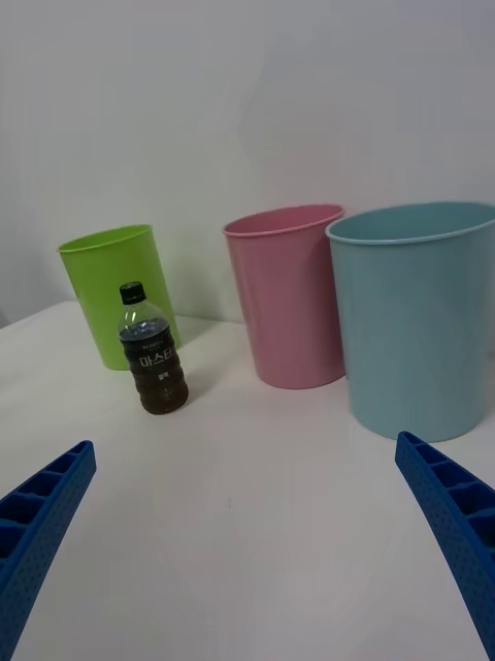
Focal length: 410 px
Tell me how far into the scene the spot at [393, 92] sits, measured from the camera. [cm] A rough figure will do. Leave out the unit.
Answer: 49
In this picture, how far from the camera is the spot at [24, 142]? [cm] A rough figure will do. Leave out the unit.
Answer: 95
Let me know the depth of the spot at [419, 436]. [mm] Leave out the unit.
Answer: 424
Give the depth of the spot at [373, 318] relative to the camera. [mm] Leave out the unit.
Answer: 390
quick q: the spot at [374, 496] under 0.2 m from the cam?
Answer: No.
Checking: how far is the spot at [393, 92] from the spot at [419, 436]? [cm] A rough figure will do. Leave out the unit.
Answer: 40
